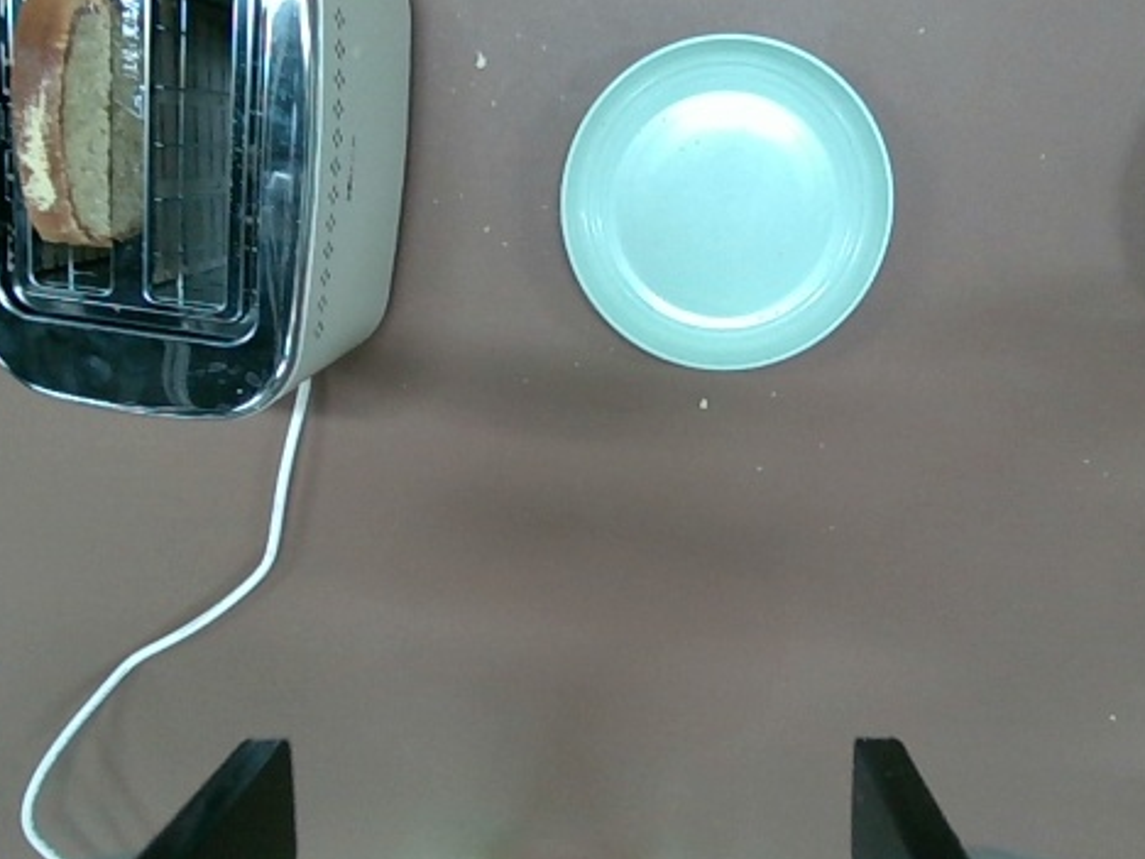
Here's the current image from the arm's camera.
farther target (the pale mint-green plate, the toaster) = pale mint-green plate
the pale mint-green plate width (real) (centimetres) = 20.2
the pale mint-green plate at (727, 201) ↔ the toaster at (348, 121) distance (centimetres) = 23.4
